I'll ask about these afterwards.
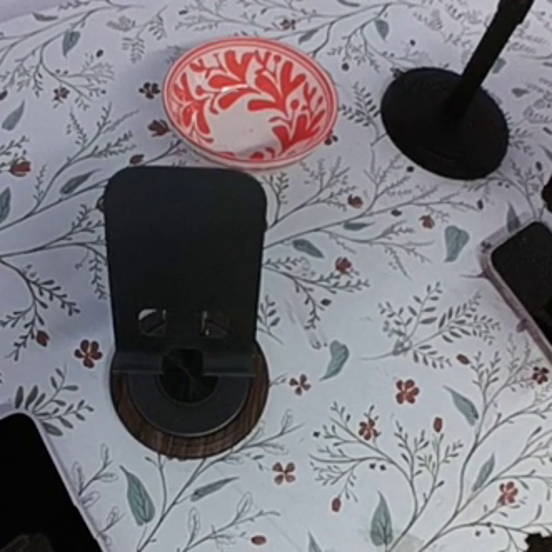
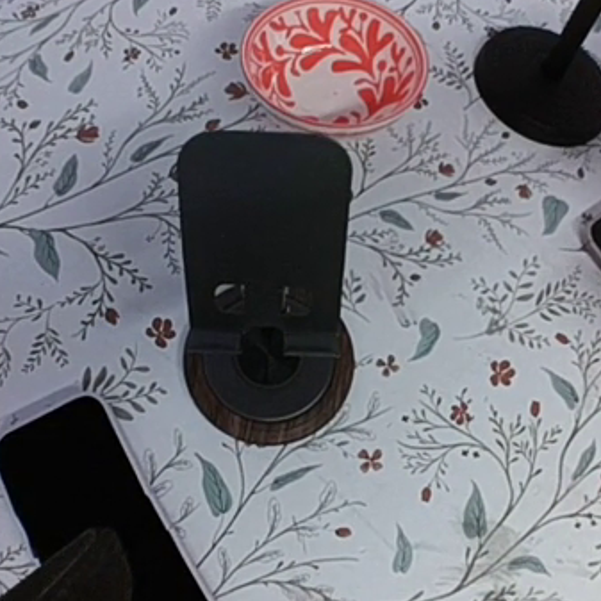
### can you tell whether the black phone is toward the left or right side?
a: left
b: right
a

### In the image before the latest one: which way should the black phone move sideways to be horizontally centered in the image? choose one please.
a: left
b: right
a

